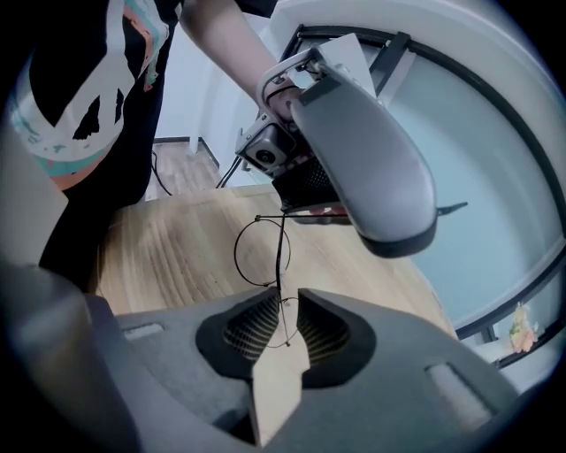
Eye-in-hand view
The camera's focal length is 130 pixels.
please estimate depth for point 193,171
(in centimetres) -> About 158.5 centimetres
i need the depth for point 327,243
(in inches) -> About 10.5 inches
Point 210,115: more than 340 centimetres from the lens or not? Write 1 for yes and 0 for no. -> 0
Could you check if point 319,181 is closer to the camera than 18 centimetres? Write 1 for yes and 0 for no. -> 1
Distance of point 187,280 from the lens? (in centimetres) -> About 13.6 centimetres
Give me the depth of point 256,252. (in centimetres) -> About 19.0 centimetres
